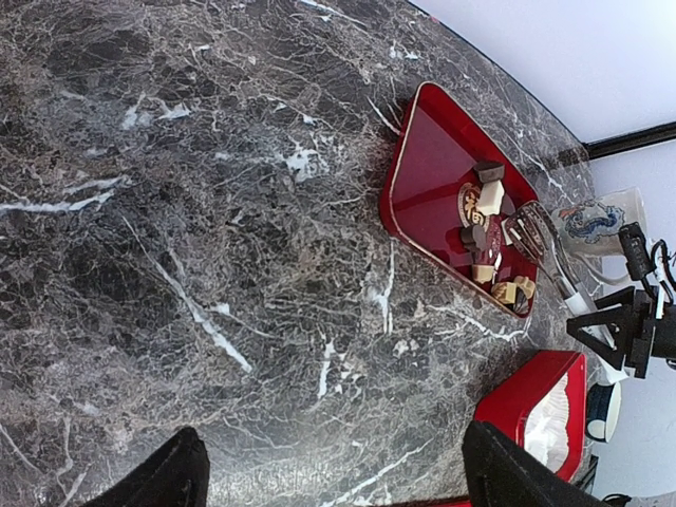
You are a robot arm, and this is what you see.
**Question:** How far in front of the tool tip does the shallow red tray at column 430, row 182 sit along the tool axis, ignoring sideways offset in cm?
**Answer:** 25.1

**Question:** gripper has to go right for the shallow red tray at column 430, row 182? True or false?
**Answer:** True

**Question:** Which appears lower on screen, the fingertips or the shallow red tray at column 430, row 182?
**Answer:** The fingertips

